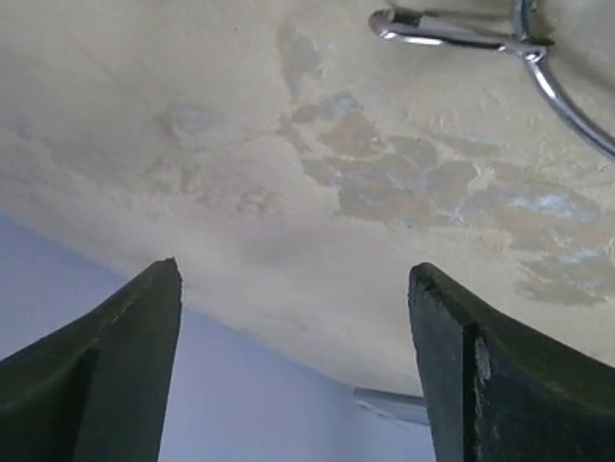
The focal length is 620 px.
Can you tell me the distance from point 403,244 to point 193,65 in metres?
0.123

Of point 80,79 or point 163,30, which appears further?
point 80,79

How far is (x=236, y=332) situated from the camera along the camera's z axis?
0.756m

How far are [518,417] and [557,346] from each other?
0.72 inches

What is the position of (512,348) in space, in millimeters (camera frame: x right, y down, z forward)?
(29, 17, 89)

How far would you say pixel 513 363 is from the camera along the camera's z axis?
8.2cm

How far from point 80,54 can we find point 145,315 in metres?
0.149

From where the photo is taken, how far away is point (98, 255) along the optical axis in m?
0.662

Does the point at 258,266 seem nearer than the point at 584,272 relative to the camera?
No

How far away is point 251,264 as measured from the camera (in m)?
0.418

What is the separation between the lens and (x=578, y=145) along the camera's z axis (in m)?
0.159

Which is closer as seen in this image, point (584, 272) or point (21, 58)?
point (584, 272)

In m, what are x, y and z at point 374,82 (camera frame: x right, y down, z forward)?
(0.018, -0.041, 0.168)

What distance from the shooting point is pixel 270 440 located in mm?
763

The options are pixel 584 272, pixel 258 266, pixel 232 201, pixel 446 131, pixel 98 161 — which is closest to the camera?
pixel 446 131

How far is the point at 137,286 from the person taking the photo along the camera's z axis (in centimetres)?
12.0

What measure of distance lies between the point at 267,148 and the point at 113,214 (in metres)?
0.249

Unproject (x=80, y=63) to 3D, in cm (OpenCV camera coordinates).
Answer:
(-8.8, -6.5, 23.3)

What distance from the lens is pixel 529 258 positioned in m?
0.233

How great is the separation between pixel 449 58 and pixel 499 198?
2.64 inches

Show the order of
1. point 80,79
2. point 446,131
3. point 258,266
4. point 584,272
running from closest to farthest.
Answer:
point 446,131
point 584,272
point 80,79
point 258,266

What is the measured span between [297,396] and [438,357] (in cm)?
68.7

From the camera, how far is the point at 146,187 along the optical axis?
1.149ft
